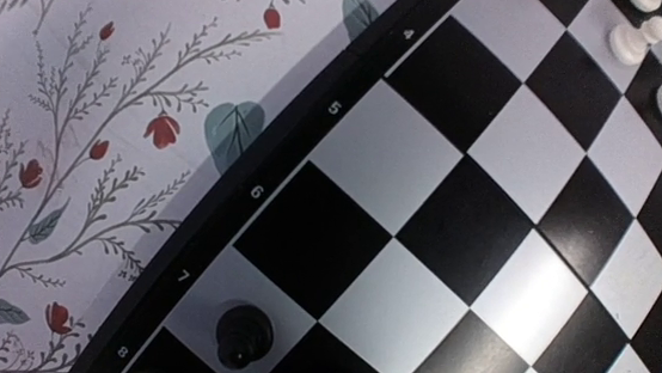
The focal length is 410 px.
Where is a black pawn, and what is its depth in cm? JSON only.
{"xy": [243, 332], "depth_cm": 9.9}
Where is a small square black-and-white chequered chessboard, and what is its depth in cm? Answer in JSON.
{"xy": [492, 246], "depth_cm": 11.4}
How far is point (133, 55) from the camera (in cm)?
12.1
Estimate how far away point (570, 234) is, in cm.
11.6
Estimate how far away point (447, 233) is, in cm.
11.3
